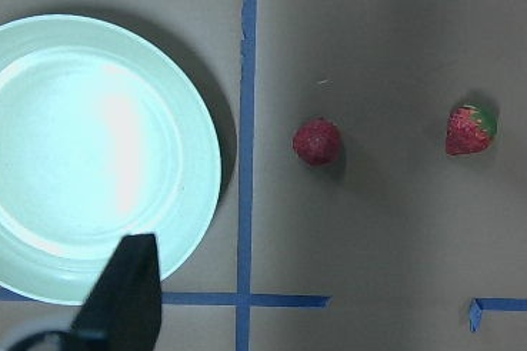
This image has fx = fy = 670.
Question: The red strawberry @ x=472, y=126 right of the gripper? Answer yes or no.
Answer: Yes.

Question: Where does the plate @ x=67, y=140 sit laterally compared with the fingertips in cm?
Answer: left: 18.1

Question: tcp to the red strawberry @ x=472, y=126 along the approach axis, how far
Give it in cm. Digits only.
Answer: 26.9

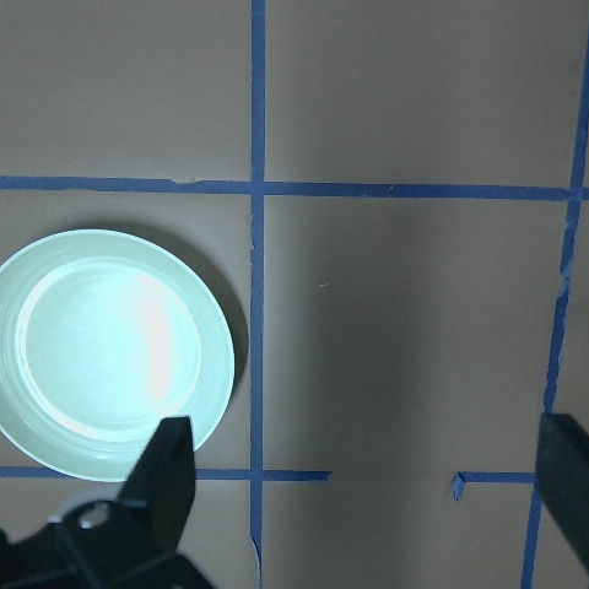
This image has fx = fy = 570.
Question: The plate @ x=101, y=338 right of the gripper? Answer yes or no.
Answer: No.

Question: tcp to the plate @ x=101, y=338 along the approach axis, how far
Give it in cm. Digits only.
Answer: 27.4

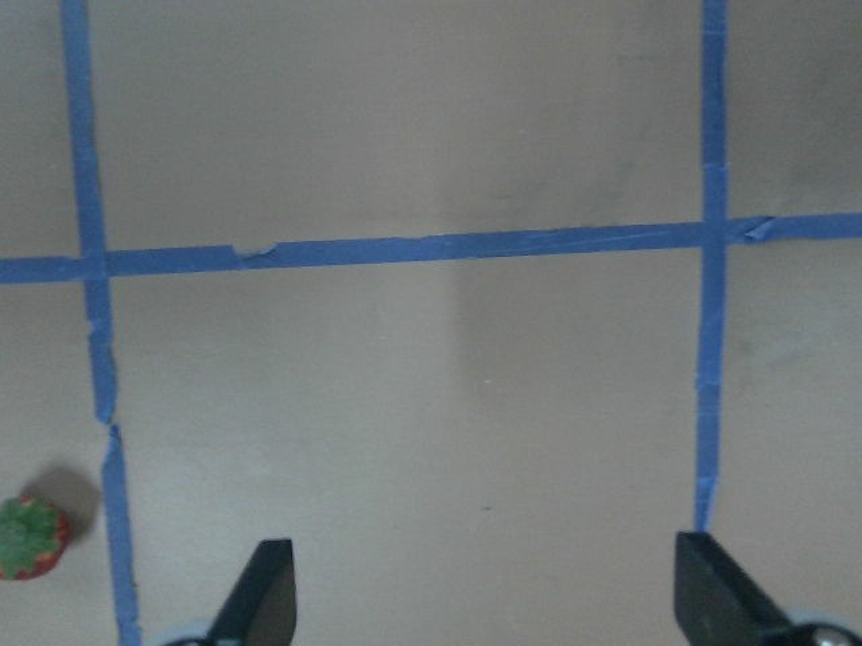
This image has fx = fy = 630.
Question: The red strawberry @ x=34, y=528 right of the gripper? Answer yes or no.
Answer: No.

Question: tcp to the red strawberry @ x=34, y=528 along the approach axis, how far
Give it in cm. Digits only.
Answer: 6.7

